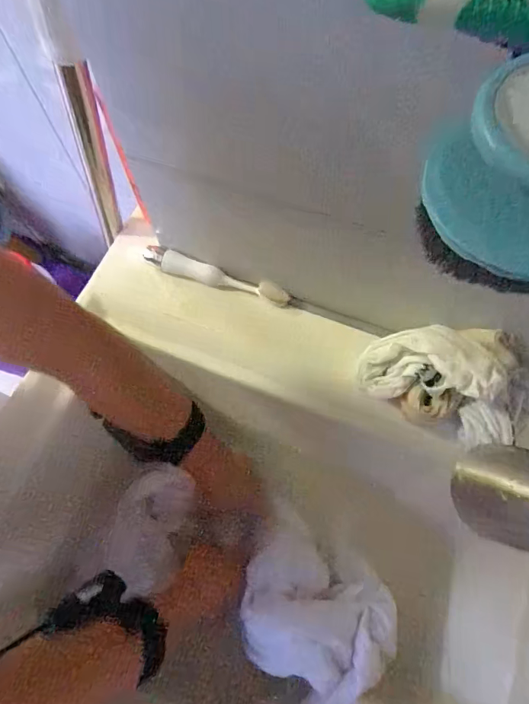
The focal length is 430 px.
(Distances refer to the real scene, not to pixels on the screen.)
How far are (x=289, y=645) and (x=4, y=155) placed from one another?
92.5 centimetres

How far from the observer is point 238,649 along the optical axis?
17.90 inches

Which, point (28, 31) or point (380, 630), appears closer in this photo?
point (380, 630)

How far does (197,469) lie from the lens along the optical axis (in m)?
0.534

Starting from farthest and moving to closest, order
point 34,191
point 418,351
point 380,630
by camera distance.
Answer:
point 34,191 → point 380,630 → point 418,351

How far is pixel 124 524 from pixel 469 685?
38.1 cm

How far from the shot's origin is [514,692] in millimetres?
375

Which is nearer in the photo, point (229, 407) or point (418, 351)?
point (418, 351)

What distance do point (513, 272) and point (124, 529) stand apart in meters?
0.497

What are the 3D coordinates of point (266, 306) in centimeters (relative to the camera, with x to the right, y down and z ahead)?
(0.2, -5.3, 49.2)

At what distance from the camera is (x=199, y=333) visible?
0.490 metres

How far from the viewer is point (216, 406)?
0.537 metres

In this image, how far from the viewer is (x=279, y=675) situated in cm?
44.2

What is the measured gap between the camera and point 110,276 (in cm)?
50.0

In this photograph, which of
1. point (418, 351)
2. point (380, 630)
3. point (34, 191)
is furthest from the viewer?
point (34, 191)

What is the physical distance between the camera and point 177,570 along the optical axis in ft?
1.609

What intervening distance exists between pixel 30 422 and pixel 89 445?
6.8cm

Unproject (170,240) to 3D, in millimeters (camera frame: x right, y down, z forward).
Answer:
(-108, -128, 492)

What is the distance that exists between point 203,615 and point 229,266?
384mm

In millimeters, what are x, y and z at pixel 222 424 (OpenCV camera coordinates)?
(-54, 91, 542)

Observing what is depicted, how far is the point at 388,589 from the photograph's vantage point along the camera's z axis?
0.479m

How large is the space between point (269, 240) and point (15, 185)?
2.372 ft

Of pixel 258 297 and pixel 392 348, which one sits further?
pixel 258 297
